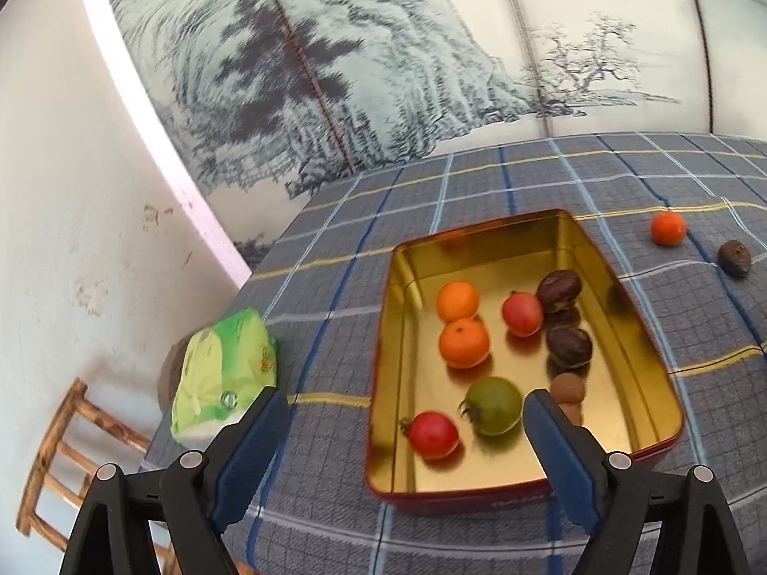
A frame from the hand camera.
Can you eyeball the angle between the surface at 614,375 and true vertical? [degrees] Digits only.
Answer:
86
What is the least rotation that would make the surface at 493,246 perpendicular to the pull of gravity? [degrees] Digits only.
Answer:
87
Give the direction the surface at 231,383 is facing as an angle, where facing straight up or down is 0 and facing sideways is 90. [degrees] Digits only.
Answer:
45
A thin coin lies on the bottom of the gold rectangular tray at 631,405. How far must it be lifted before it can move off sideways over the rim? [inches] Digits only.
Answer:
1.8
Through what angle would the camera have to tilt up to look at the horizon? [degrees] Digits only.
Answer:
35
